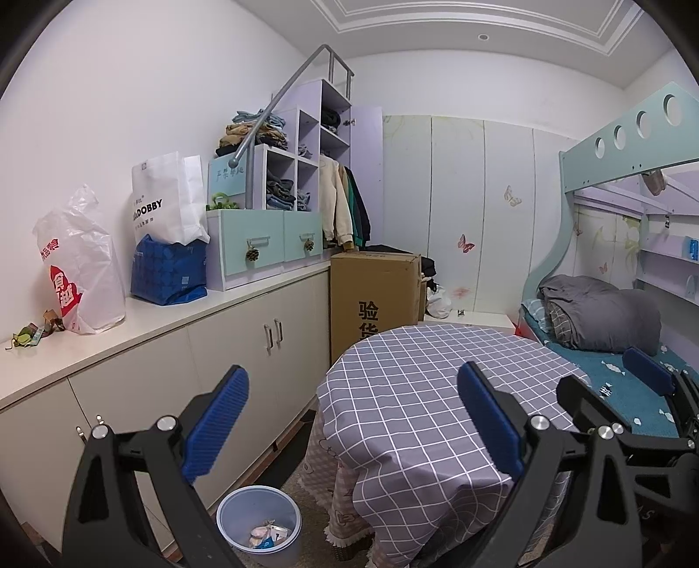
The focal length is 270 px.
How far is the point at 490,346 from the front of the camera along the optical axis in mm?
601

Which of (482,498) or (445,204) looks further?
(445,204)

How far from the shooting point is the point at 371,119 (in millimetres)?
1667

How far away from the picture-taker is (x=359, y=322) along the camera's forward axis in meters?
1.383

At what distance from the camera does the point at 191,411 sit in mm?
72

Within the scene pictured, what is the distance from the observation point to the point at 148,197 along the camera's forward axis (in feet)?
2.093

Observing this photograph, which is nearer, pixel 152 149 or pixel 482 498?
pixel 482 498

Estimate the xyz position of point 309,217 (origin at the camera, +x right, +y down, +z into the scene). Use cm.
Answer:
(-21.1, -37.7, 132.7)

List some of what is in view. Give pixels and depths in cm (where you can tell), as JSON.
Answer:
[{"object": "grey checked cloth", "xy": [428, 393], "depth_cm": 43.4}, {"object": "white plastic bag", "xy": [83, 266]}, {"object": "cardboard box", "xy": [371, 297], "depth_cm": 132.9}, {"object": "white cabinet counter", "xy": [183, 314], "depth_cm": 62.6}, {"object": "pale blue trash bin", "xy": [258, 524]}, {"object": "blue bag", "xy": [170, 273], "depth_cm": 69.5}]

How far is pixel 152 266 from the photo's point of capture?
678 millimetres

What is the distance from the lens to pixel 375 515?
0.288 meters

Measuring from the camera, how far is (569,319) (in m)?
1.041

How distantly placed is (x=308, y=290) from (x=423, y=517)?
1064 millimetres

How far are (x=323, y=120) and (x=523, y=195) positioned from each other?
146.3 cm

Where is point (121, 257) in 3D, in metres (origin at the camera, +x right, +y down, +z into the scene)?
(-0.848, -0.128, 0.718)

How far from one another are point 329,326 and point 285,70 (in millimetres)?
1800

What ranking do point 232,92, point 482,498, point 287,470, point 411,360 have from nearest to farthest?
point 482,498, point 411,360, point 287,470, point 232,92

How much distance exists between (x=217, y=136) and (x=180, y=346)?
40.97 inches
